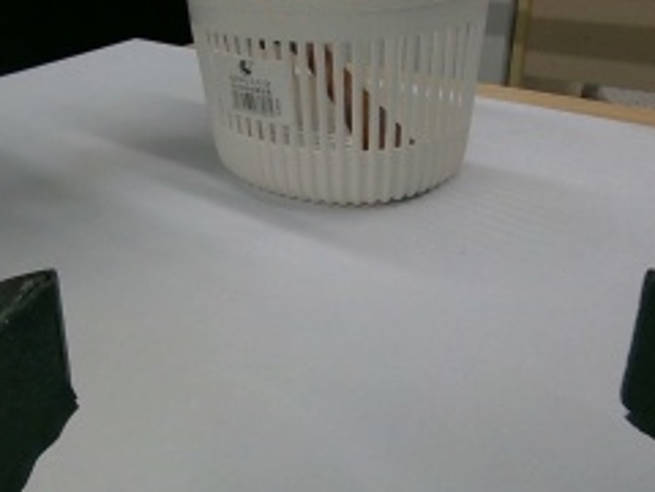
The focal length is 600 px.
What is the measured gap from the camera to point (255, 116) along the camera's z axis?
28.8 cm

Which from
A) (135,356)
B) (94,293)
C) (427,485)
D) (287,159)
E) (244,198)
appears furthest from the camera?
(244,198)

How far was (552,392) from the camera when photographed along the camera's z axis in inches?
7.62

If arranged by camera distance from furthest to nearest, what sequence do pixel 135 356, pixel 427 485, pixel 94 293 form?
pixel 94 293
pixel 135 356
pixel 427 485

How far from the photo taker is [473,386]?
197mm

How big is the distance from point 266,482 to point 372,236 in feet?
0.461

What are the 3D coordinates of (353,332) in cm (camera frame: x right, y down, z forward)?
(0.9, 3.2, 22.2)

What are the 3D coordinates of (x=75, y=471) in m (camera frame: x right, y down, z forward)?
(-0.075, 0.067, 0.170)

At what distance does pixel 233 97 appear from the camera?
29.2cm

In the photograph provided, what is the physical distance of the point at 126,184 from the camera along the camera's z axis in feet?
1.112

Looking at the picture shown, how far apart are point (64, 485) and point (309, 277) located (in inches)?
4.89

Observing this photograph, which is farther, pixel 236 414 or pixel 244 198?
pixel 244 198

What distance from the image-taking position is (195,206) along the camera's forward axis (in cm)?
31.2

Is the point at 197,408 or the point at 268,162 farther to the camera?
the point at 268,162

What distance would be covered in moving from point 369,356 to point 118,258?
13.1 centimetres

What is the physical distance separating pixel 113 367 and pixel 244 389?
0.163ft

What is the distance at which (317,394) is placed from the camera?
0.194 meters

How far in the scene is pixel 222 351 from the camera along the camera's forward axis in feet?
0.704

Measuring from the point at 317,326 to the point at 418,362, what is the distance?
0.133 ft

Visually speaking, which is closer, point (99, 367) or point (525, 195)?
point (99, 367)

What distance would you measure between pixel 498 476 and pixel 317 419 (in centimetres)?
5.5

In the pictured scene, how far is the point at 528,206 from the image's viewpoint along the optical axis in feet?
0.987

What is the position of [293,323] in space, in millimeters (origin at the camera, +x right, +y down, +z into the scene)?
(-13, 30, 227)
